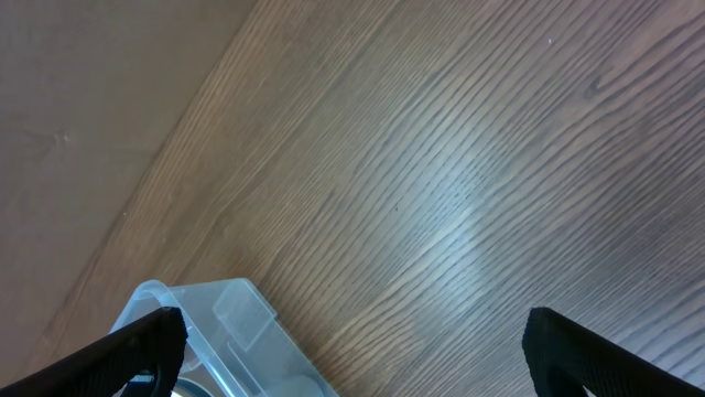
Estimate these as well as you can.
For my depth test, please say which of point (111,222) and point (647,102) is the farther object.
point (111,222)
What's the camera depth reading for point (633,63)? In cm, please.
29.8
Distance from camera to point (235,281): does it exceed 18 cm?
yes
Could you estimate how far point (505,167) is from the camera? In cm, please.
33.8
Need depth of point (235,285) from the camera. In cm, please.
44.5
